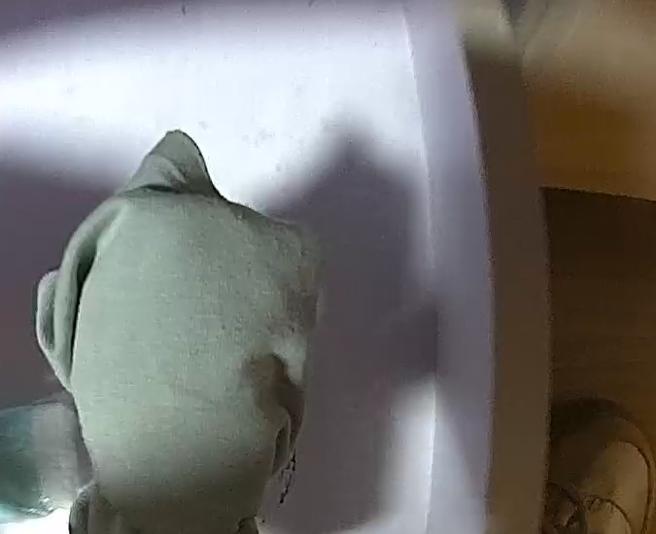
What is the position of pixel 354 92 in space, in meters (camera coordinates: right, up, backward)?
(0.015, 0.078, -0.262)

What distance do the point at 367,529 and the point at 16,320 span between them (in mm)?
179

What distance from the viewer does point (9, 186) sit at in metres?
0.245

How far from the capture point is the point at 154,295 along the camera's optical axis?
9.6cm

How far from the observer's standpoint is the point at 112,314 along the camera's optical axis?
0.315 ft

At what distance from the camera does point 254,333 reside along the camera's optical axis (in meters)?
0.098

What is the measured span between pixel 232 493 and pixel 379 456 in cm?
15.3

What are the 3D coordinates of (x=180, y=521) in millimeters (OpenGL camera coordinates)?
(-24, -43, -91)

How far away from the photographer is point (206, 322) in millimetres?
96

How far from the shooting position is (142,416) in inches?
3.62

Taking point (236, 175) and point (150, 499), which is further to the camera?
point (236, 175)

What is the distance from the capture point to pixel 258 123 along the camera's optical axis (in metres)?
0.257

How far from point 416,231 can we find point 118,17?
0.562 feet

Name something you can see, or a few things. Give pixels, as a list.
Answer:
- white drawer [433,267]

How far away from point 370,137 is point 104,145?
11.7 cm

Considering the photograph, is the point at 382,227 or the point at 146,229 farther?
the point at 382,227

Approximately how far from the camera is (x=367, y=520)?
0.232 meters
